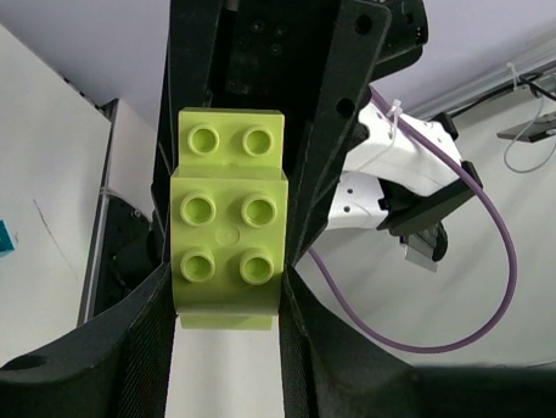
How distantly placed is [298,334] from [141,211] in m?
0.598

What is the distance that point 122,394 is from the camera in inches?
2.89

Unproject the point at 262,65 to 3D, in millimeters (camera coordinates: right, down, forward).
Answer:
(-7, -59, 197)

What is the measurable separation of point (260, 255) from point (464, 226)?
1279 mm

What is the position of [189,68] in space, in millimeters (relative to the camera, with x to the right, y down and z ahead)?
(-34, -54, 182)

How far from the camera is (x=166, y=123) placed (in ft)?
0.629

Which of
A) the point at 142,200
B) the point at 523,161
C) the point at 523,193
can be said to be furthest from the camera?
the point at 523,193

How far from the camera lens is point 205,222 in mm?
124

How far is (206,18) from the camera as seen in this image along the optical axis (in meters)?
0.181

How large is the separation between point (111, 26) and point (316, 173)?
550 mm

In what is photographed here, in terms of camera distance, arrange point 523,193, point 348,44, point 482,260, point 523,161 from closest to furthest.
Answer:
1. point 348,44
2. point 523,161
3. point 523,193
4. point 482,260

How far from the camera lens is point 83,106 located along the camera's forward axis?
65.4 cm

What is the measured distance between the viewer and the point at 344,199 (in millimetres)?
530

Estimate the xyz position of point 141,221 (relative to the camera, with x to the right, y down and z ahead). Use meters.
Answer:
(-0.187, 0.017, 0.643)

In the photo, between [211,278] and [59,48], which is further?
[59,48]

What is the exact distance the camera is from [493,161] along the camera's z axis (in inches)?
41.39

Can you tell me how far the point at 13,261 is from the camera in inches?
17.68

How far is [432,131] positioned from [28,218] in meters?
0.424

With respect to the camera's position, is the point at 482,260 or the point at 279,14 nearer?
the point at 279,14

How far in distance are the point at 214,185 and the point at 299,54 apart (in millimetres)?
96

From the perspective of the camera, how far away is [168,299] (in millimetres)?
123

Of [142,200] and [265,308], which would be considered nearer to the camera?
[265,308]

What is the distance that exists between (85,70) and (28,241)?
0.302 metres
